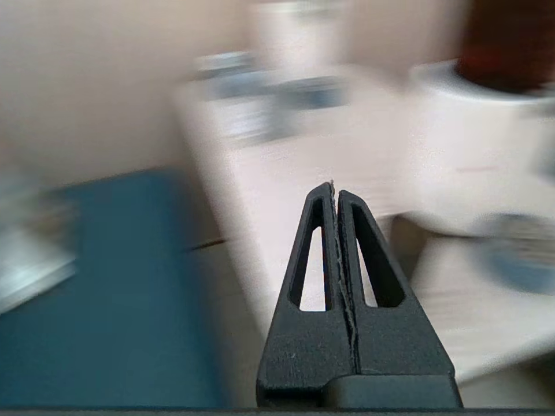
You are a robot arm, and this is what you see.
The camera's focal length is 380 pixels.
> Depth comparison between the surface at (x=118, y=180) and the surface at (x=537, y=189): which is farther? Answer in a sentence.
Between the surface at (x=118, y=180) and the surface at (x=537, y=189), the greater distance from the camera belongs to the surface at (x=118, y=180).
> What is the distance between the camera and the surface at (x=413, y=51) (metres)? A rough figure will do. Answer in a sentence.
The surface at (x=413, y=51) lies at roughly 1.5 m from the camera.
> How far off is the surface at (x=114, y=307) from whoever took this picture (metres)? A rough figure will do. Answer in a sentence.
The distance between the camera and the surface at (x=114, y=307) comes out to 1.0 m.
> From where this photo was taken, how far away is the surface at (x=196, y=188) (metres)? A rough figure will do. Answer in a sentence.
In this image, the depth of the surface at (x=196, y=188) is roughly 1.7 m.
